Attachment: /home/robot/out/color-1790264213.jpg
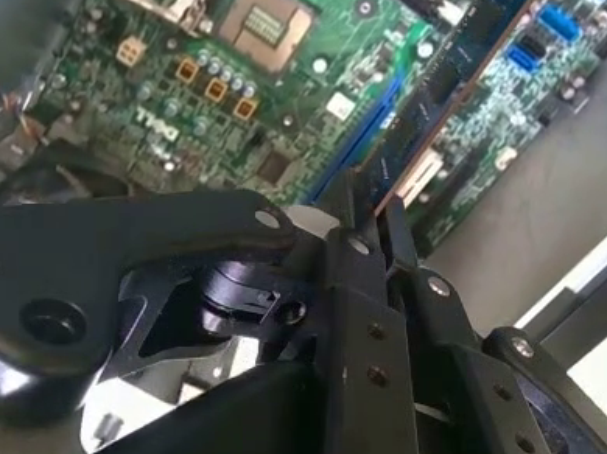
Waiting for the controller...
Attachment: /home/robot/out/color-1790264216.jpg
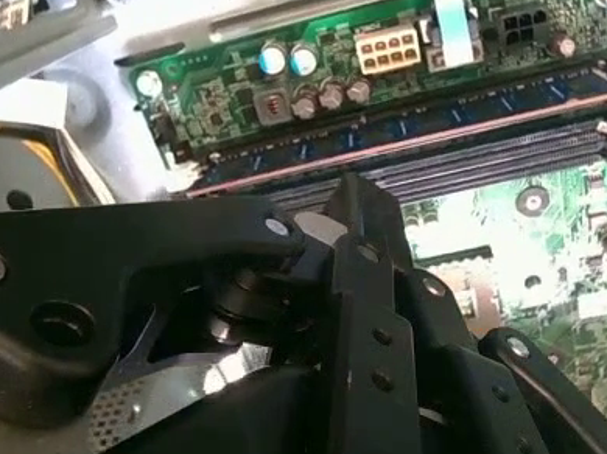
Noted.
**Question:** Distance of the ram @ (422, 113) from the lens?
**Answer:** I'd estimate 7.3in.

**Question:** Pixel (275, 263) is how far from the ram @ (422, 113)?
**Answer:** My estimate is 3.8in.

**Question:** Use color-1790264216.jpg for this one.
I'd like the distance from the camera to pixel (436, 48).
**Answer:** Roughly 7.3in from the viewpoint.

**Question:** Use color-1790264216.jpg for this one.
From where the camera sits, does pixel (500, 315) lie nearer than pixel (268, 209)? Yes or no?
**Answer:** no

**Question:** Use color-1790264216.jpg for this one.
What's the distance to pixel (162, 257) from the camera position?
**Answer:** It's roughly 3.5in from the lens.

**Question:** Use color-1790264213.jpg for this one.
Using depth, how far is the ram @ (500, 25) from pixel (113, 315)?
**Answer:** Somewhere around 4.1in.

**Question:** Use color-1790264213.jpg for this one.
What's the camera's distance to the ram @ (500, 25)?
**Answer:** Roughly 5.3in from the viewpoint.

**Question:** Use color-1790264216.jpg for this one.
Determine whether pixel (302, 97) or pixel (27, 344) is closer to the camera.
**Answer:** Pixel (27, 344), it seems.

